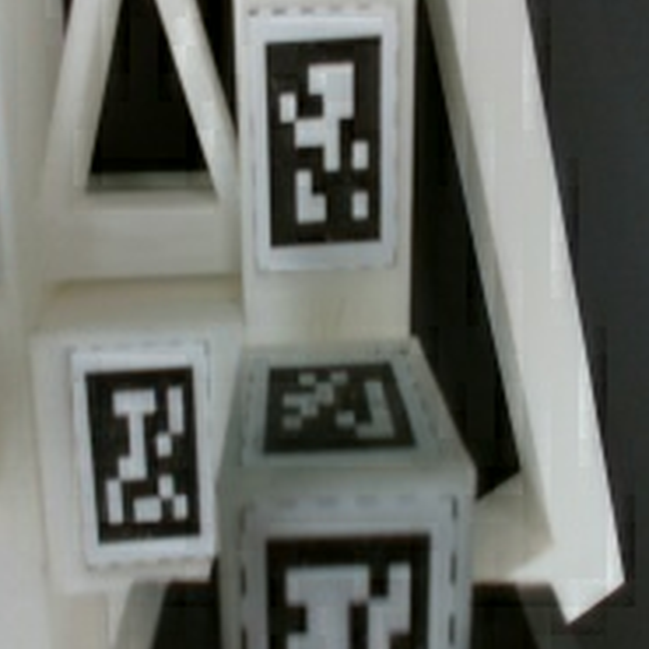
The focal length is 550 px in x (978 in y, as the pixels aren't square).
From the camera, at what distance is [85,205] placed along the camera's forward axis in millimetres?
109

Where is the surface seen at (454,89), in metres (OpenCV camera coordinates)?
(0.040, -0.041, 0.173)

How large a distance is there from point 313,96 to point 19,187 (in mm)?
55

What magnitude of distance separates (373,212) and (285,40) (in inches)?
0.93

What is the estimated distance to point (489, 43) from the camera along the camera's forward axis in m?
0.159

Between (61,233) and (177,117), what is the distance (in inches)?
3.03

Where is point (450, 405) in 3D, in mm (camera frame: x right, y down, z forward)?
(48, 17, 211)

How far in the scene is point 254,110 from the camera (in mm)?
99

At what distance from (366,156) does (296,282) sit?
0.061ft

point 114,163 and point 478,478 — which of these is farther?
point 478,478

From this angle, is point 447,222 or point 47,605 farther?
point 447,222

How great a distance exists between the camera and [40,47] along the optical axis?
0.355 ft

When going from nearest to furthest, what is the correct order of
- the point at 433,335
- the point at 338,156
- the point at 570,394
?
1. the point at 338,156
2. the point at 570,394
3. the point at 433,335

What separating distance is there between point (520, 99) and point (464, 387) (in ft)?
0.229

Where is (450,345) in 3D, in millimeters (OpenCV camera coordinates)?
(47, 4, 207)

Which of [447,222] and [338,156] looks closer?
[338,156]

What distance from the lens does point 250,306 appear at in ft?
0.346

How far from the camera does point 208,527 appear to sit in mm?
112

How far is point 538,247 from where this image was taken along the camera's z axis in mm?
170

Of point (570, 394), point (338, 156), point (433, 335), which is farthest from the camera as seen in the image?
point (433, 335)

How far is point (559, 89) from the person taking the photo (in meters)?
0.192

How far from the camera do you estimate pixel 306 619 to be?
67mm

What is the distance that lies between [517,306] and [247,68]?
10.8 centimetres
